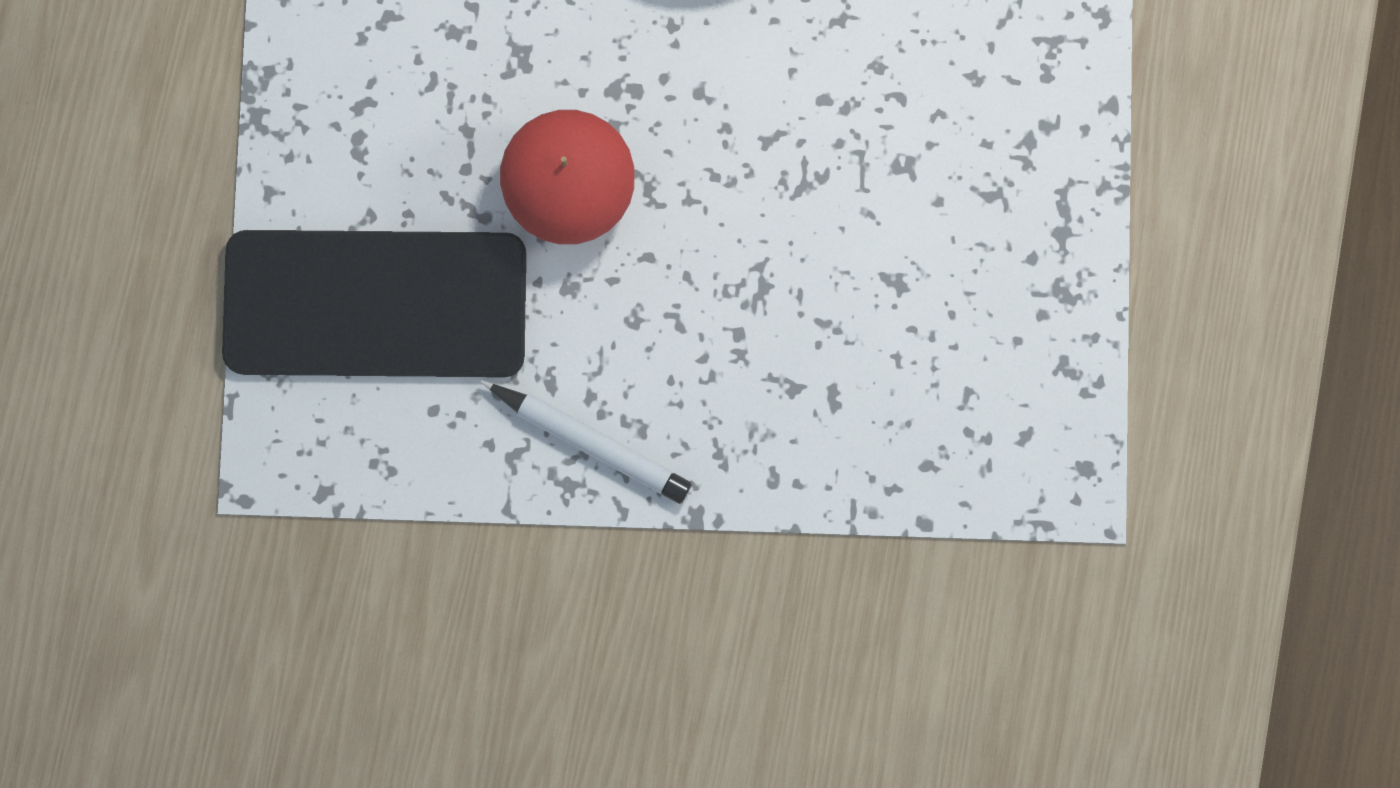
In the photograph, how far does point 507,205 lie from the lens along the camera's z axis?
4.042 ft

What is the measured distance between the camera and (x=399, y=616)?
1.244 meters

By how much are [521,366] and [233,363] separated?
0.458 ft

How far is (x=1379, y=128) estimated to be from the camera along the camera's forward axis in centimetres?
213.6

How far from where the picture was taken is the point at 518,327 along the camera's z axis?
4.106 feet

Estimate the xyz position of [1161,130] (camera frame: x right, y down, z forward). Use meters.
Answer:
(0.229, -0.131, 1.276)

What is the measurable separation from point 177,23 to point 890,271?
375mm

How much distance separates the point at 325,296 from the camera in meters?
1.253

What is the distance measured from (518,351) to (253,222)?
0.482ft

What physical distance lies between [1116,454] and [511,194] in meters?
0.320

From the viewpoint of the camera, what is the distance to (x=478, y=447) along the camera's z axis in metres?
1.252

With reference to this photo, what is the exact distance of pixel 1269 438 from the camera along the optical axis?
49.51 inches

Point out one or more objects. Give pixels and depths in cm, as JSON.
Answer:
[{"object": "phone", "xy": [374, 303], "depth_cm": 125.2}]

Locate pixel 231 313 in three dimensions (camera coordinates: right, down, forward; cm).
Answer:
(-22.8, -3.9, 125.1)

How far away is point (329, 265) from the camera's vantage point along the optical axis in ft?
4.116
